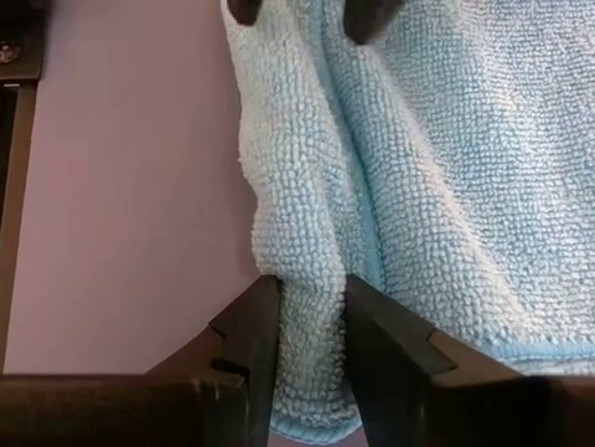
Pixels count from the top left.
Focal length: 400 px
(1) what is distance of the point at (590, 46) to the camera
Solution: 5.9 inches
(2) What's nearer the camera in this picture, the point at (282, 214) or the point at (422, 35)?
Solution: The point at (282, 214)
(3) Figure out whether the point at (500, 215) or the point at (277, 366) is nearer the camera.
Solution: The point at (277, 366)
(4) Now find how far the point at (282, 214) is from the point at (500, 215).
Solution: 2.7 inches
(5) What's the depth to the point at (365, 54)?
Solution: 5.1 inches
(6) Not the pixel distance, the real one: how far is the point at (291, 19) from the point at (277, 366)?
Solution: 4.1 inches
(7) How far away from the viewer does the point at (291, 19) sit?
Solution: 5.0 inches
